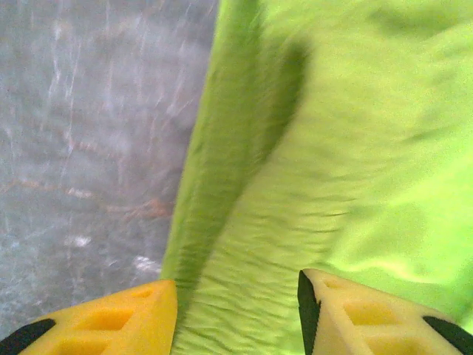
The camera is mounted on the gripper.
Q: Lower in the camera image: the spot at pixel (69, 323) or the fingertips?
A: The spot at pixel (69, 323).
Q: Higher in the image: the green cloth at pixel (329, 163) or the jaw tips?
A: The green cloth at pixel (329, 163).
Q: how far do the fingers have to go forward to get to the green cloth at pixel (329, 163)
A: 0.082 metres.
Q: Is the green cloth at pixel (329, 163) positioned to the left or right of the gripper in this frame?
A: Right.
